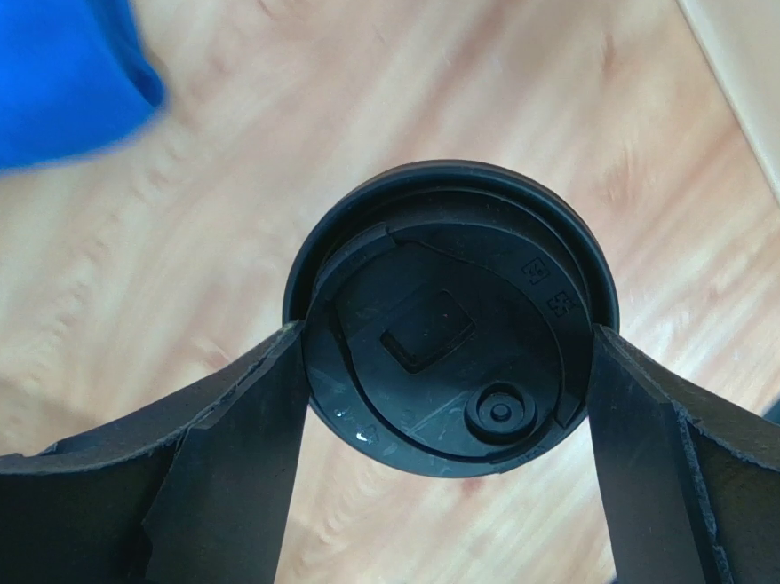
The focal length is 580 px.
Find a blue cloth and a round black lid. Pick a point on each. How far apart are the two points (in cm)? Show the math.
Blue cloth: at (20, 83), depth ≈ 28.5 cm
Round black lid: at (450, 285), depth ≈ 13.4 cm
Offset across the image ≈ 23.6 cm
Depth offset = 28.5 - 13.4 = 15.1 cm
Distance = √(offset across the image² + depth offset²) = √(23.6² + 15.1²) = 28.0 cm
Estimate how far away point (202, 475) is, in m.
0.083
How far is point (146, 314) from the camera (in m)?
0.347
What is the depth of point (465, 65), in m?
0.312
